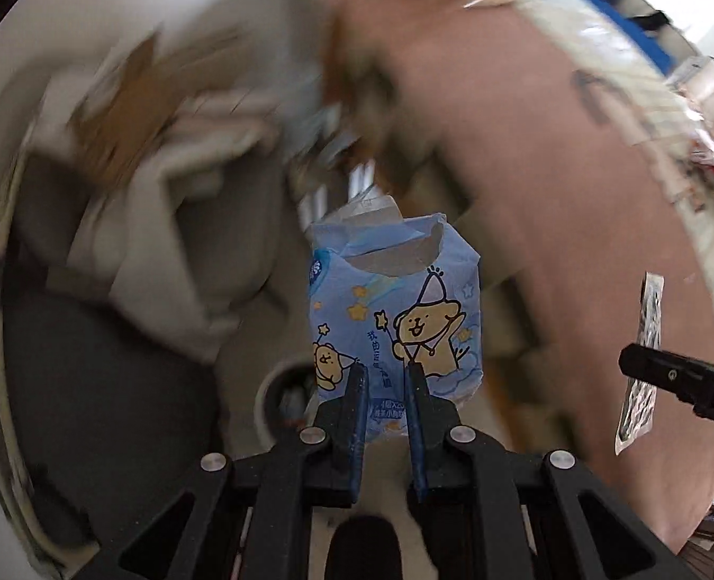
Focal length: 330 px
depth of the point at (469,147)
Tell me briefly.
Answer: From the lens, the point at (469,147) is about 26.4 cm away.
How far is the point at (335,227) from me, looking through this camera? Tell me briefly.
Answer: The point at (335,227) has a depth from the camera of 13.9 cm.
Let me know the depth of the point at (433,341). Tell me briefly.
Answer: The point at (433,341) sits 13.1 cm from the camera.
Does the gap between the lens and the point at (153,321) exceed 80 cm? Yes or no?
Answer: no
